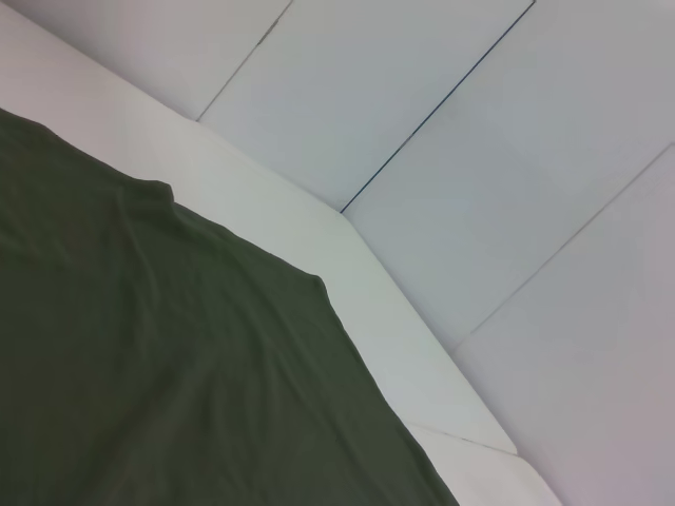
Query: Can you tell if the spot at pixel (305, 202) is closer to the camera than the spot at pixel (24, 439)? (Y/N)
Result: N
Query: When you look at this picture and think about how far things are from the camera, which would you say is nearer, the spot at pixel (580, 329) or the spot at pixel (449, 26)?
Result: the spot at pixel (580, 329)
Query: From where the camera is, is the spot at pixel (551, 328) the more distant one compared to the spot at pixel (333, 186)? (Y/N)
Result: N
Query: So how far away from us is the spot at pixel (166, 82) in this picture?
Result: 90.9 cm
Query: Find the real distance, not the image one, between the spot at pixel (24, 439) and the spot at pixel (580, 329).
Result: 75.4 cm
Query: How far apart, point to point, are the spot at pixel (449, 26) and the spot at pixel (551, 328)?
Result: 50.8 cm
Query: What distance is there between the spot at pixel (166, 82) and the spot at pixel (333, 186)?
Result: 37.0 cm
